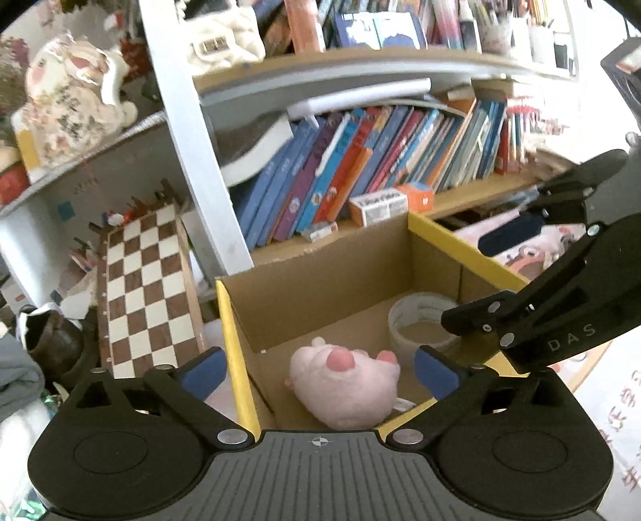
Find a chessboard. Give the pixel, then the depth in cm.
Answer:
[148,289], 34.4 cm

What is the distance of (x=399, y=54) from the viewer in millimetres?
347

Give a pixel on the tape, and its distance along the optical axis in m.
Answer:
(421, 325), 0.345 m

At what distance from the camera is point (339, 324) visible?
382 mm

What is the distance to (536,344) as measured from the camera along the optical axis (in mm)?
92

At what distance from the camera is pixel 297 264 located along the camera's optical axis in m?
0.324

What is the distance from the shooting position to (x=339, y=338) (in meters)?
0.364

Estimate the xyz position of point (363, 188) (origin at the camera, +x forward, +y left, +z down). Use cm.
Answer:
(51.4, -7.4, -15.8)

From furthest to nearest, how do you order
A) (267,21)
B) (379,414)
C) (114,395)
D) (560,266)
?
(267,21), (379,414), (560,266), (114,395)

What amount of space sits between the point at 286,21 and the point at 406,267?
399mm

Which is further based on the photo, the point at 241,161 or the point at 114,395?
the point at 241,161

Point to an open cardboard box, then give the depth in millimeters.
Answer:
[332, 273], 345 millimeters

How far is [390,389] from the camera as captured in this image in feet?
0.755

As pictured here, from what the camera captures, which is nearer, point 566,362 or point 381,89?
point 566,362

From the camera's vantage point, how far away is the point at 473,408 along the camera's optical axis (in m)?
0.067

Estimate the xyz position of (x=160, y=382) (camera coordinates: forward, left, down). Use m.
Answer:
(0.079, 0.050, 0.033)

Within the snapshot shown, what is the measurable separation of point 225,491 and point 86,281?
0.583 m

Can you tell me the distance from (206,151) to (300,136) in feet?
0.573

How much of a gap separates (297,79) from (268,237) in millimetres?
279

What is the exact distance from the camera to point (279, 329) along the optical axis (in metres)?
0.357
